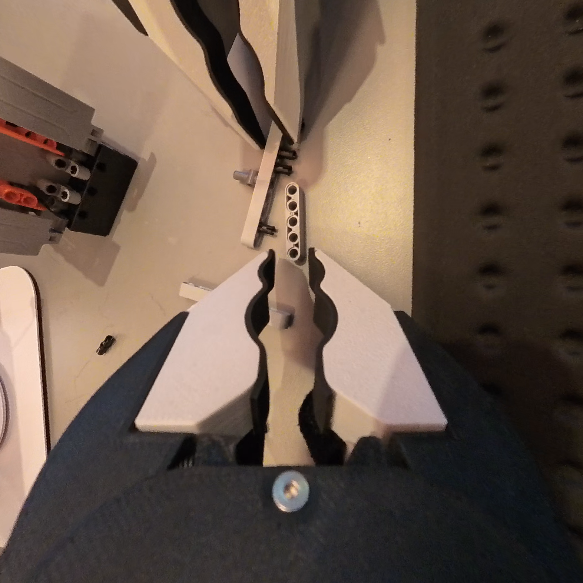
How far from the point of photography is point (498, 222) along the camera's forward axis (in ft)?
0.351

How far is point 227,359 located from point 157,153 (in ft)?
0.561

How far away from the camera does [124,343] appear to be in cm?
20.4

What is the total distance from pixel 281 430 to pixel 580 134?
17.5 centimetres

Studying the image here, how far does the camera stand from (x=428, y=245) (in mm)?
122

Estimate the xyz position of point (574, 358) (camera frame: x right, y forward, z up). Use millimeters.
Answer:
(94, 100, -22)

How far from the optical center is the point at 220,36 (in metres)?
0.128

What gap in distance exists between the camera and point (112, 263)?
0.682ft

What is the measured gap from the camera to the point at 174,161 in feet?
0.612

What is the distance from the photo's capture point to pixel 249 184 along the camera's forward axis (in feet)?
0.532

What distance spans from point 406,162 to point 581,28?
0.065 m

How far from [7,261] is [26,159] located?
0.140 metres

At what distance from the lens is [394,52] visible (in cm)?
13.7

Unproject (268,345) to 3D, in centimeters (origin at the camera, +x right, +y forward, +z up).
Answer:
(-1.3, 16.5, -2.9)

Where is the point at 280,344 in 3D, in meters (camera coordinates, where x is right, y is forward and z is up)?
(-0.006, 0.162, -0.028)

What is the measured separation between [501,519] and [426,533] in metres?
0.015

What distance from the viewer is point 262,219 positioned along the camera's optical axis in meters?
0.162

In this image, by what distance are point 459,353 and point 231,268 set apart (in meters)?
0.120
